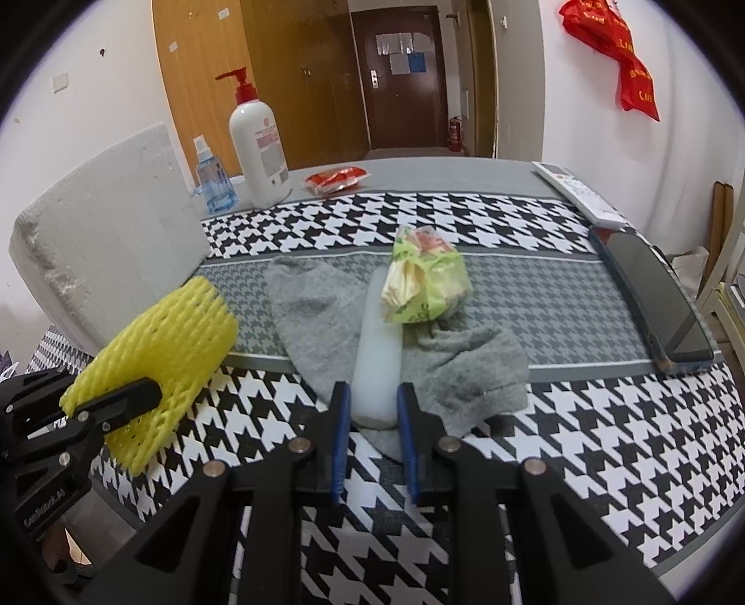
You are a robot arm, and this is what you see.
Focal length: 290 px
Question: How wide is the green wrapped packet from the gripper's point of view (centimetres)? Number only.
Answer: 4.4

Question: Camera distance of the white foam stick (centimetres)? Number only.
Answer: 14.1

Question: Which one is deeper in the image, the green wrapped packet or the grey sock?
Answer: grey sock

